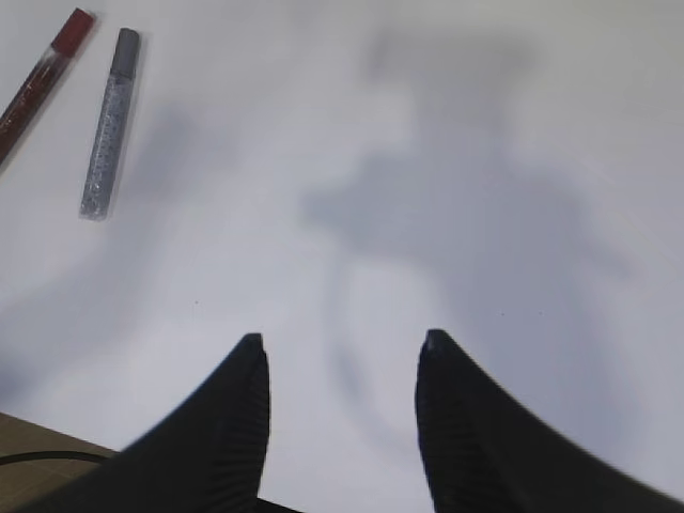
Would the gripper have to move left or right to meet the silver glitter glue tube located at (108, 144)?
Left.
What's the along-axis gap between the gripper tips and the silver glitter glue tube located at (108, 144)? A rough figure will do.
About 25 centimetres.
